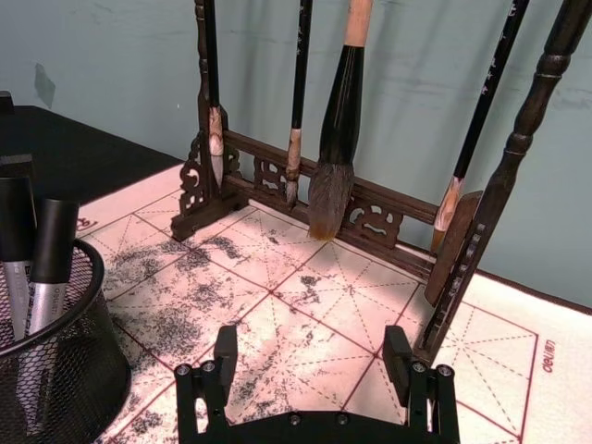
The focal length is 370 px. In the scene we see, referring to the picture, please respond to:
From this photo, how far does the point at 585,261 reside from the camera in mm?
316

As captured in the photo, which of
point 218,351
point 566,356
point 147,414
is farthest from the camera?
point 566,356

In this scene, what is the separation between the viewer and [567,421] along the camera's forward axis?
9.26 inches

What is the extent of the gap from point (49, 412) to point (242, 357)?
0.386 feet

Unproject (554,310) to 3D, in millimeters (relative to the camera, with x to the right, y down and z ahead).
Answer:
(228, 77, 316)

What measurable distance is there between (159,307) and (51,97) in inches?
21.95

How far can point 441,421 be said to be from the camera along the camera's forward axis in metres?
0.115

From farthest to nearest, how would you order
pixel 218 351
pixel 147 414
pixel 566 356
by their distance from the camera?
pixel 566 356, pixel 147 414, pixel 218 351

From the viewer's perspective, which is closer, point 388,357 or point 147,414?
point 388,357

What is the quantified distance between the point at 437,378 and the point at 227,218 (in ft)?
1.010

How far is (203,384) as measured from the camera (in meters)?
0.131

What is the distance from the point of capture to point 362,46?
0.211 meters

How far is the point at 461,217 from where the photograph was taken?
230mm

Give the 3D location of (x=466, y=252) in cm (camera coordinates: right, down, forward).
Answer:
(10.9, 1.9, 22.8)

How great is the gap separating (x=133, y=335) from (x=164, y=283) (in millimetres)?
57

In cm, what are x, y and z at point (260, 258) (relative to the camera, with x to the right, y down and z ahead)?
(-3.2, 3.5, 35.2)

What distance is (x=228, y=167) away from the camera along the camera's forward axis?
352 millimetres

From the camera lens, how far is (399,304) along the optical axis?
0.312 metres

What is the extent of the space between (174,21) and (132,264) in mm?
299

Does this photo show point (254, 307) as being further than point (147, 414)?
Yes

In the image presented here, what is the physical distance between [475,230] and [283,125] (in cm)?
26.0

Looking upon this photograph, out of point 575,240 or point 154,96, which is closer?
point 575,240

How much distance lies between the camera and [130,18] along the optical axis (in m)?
0.469
